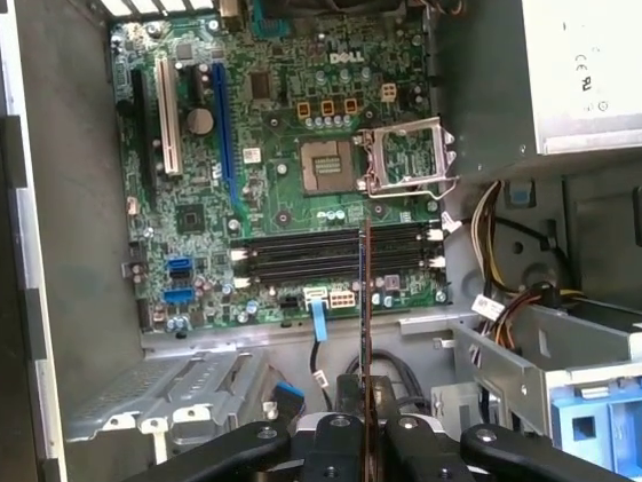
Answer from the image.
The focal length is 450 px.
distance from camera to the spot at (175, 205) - 35.5 cm
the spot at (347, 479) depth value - 8.6 cm
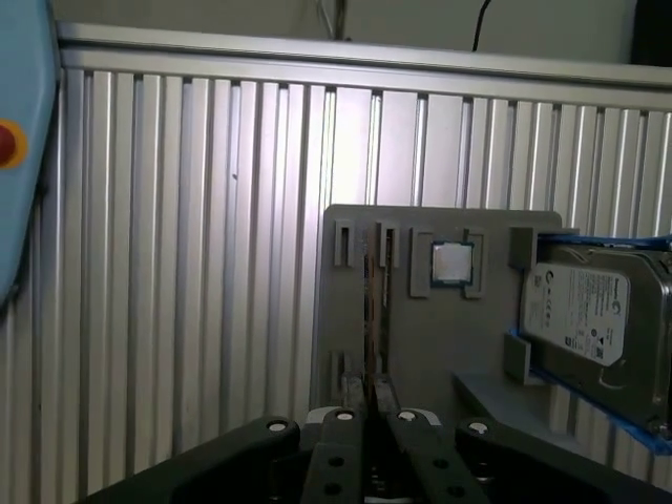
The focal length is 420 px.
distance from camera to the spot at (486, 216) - 34.5 cm
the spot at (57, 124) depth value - 33.3 cm
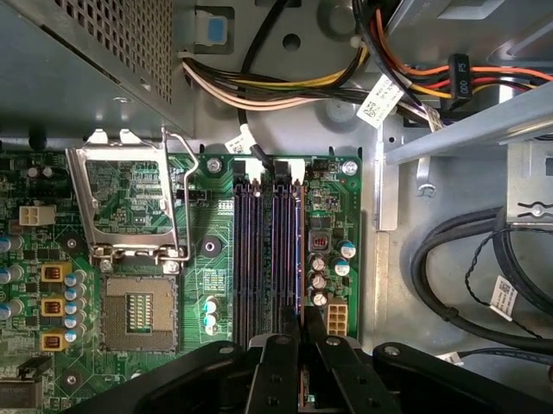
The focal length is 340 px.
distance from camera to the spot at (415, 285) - 19.3 cm
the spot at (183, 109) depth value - 16.9 cm
